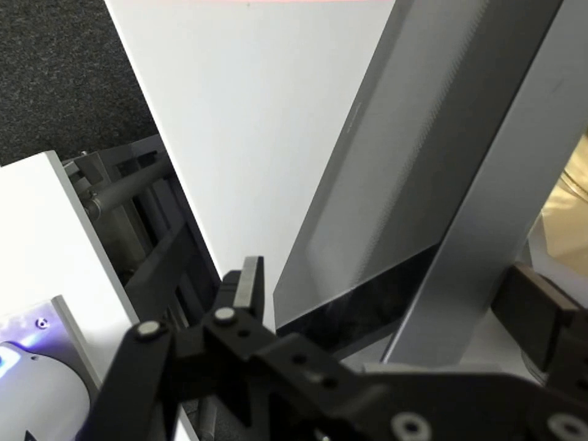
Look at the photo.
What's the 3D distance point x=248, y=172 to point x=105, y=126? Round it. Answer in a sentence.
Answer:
I get 103 centimeters.
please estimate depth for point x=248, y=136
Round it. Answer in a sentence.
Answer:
The camera is 38 centimeters from point x=248, y=136.
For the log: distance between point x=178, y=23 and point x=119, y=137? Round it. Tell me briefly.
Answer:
Approximately 100 centimeters.
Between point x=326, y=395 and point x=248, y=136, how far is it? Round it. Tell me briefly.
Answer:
Roughly 32 centimeters in a straight line.
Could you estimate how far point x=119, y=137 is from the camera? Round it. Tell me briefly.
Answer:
Approximately 125 centimeters.
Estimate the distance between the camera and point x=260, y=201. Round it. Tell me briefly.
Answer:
Depth: 39 centimeters.
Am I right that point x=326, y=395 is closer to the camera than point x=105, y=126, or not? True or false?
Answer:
true
